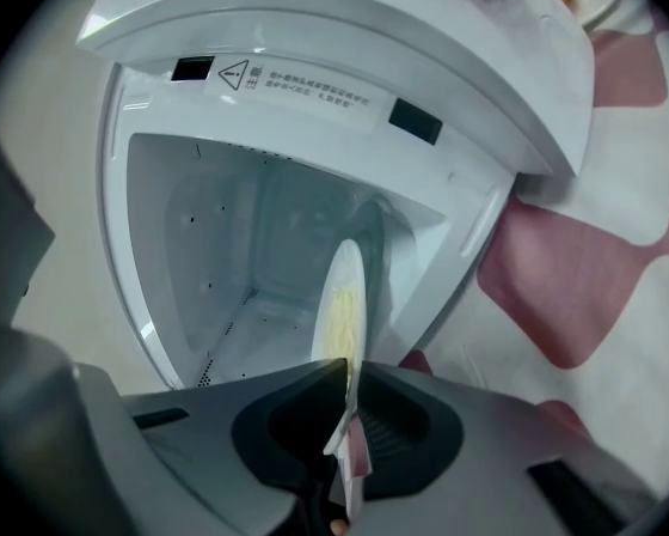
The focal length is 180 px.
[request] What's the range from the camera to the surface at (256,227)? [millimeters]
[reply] 349 millimeters
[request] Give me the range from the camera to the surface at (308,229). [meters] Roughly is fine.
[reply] 0.35 meters
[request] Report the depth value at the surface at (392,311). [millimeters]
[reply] 119 millimeters
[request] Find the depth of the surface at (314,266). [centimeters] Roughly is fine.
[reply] 39 centimeters
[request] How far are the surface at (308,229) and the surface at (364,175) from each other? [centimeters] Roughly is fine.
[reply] 29 centimeters
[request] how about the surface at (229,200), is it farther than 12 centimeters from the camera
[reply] yes
